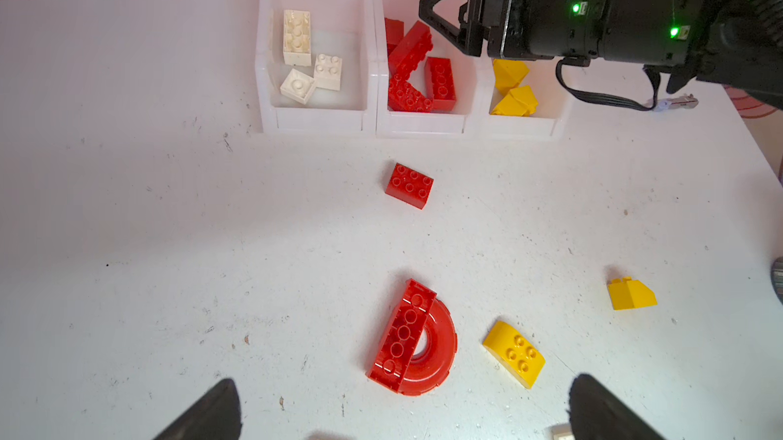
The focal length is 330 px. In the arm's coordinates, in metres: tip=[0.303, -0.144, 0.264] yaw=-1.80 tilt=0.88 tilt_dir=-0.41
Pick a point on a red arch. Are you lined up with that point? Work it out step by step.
Red arch: pixel (412, 338)
Where the gripper would land if lowered vertically: (345, 369)
Error right in the picture ≈ 0.063 m
Error up in the picture ≈ 0.026 m
Picture right, in the arm's axes = (cos(yaw), sin(yaw)) = (cos(-1.80), sin(-1.80)) = (-0.227, -0.974)
Picture up, in the arm's axes = (-sin(yaw), cos(yaw)) = (0.974, -0.227)
Move = error right × picture right + error up × picture up = 0.063 × (-0.227, -0.974) + 0.026 × (0.974, -0.227) = (0.011, -0.067) m
Goal = tip + move = (0.303, -0.144) + (0.011, -0.067) = (0.314, -0.211) m
Length of the move = √(0.011² + (-0.067)²) = 0.068 m
Lined up (within 0.02 m)? 0.068 ≥ 0.02, so no
